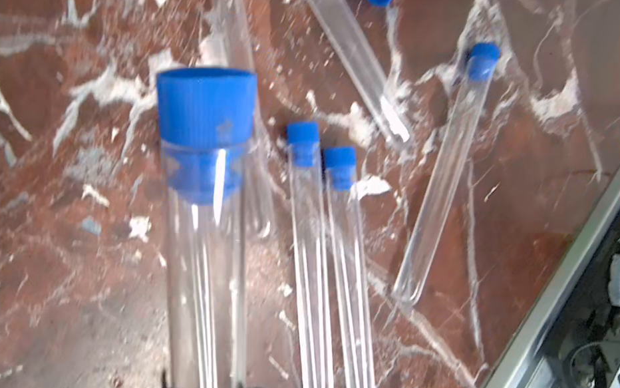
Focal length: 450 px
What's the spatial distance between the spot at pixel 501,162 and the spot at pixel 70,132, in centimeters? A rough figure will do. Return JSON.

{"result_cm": 28}

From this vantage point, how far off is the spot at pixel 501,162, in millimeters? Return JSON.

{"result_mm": 334}

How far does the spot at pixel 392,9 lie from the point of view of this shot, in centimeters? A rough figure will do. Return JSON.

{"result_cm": 27}

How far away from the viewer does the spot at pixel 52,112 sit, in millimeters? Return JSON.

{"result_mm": 158}

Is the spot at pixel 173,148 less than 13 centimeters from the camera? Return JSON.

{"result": true}

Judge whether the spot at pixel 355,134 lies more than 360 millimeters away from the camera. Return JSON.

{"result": false}

